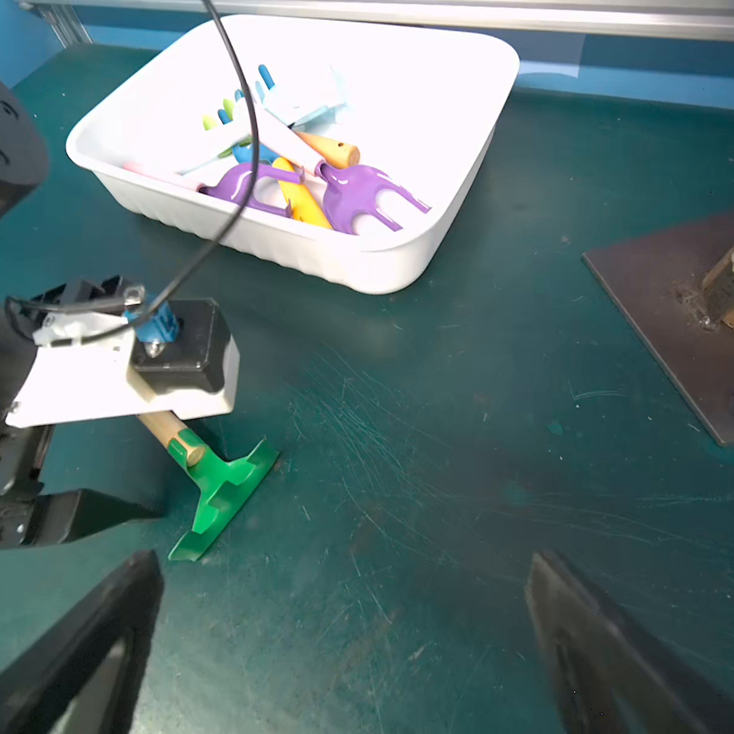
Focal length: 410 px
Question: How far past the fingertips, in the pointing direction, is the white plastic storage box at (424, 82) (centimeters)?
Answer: 40.0cm

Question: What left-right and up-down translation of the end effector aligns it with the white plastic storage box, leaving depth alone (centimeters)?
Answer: Right: 8.2cm, up: 12.7cm

